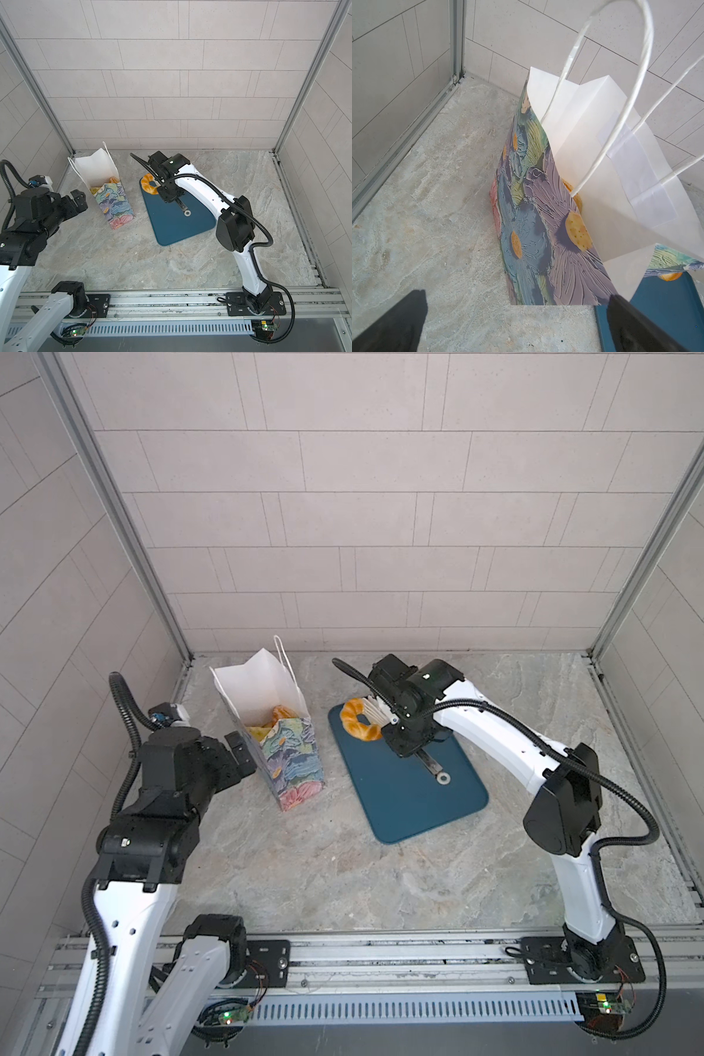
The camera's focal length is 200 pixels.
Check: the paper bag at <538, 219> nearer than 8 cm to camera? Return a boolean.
false
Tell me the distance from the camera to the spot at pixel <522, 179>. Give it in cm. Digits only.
22.3
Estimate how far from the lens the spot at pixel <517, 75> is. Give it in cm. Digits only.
58.7
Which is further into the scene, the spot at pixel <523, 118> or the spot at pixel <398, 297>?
spot at pixel <398, 297>
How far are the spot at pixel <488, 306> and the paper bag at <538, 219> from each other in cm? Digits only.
21.5
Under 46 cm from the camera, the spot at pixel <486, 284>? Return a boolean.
true
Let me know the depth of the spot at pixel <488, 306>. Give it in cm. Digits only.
31.8
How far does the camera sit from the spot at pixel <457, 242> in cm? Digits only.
35.0
